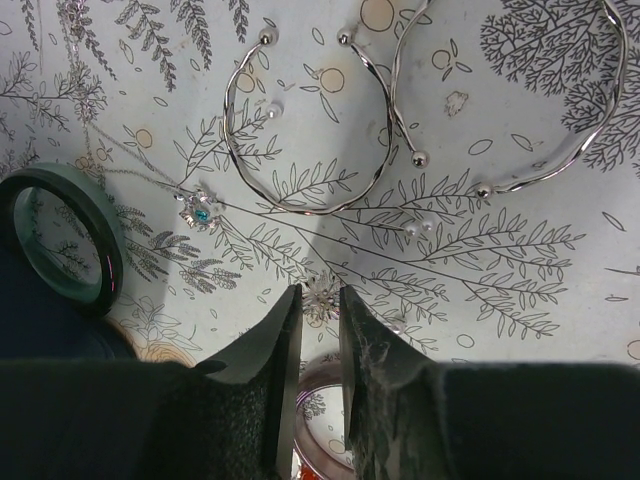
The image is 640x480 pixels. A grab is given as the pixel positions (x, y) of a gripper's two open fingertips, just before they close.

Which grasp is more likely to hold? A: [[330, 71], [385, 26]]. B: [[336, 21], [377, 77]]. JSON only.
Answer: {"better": "A", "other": "slips"}

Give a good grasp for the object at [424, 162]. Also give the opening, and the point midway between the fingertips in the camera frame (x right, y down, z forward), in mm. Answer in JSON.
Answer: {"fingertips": [[376, 171], [464, 123]], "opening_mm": 32, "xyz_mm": [31, -31, 128]}

